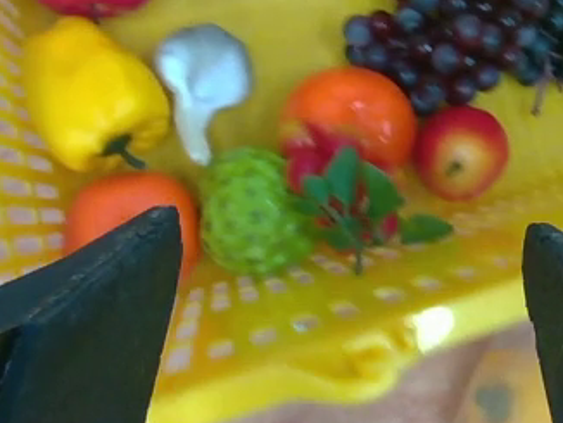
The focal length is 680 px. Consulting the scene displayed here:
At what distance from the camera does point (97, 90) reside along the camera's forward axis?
0.370 meters

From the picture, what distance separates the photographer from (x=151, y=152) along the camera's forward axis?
17.08 inches

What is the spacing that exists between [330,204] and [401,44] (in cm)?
14.9

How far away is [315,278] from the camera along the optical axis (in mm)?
333

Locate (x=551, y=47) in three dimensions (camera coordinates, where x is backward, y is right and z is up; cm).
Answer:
(-44.1, 18.6, 11.3)

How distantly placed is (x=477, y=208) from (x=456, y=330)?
0.753 ft

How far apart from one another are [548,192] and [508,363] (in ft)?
0.363

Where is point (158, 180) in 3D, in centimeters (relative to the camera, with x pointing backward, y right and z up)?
(-38.9, -6.9, 1.8)

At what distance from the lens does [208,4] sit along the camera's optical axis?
44.9cm

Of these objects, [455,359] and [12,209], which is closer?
[12,209]

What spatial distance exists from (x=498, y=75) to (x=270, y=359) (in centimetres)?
29.3

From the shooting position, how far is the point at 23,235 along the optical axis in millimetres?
342

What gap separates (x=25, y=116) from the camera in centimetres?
38.7

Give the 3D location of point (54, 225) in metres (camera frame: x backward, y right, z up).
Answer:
(-0.391, -0.125, -0.007)

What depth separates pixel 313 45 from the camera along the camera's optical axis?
0.455 metres

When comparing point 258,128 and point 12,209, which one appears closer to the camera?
point 12,209

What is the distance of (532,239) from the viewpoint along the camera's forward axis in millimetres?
137

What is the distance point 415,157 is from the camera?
42.5 cm

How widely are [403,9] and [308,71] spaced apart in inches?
3.00

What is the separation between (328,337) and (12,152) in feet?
0.705

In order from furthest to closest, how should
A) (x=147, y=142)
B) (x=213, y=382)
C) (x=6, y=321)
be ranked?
(x=147, y=142)
(x=213, y=382)
(x=6, y=321)

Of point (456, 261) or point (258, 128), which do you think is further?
point (258, 128)

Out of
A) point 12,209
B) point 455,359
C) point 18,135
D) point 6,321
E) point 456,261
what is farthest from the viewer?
point 455,359
